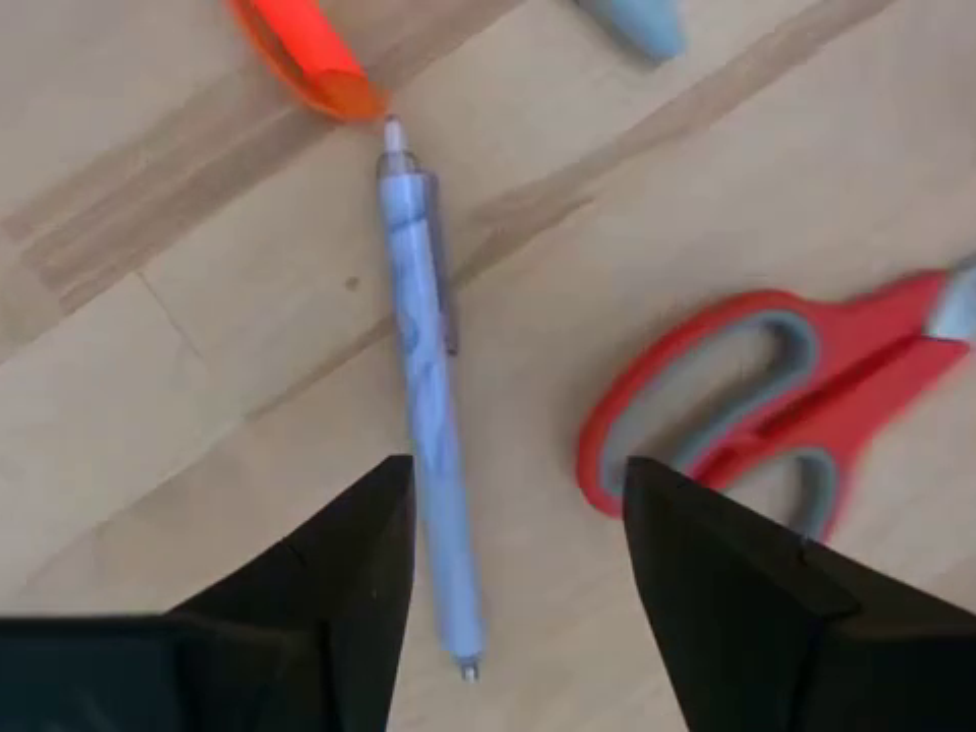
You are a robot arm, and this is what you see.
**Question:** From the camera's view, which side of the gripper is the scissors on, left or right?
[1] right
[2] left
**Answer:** [1]

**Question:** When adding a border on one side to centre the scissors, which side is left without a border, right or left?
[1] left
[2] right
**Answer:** [1]

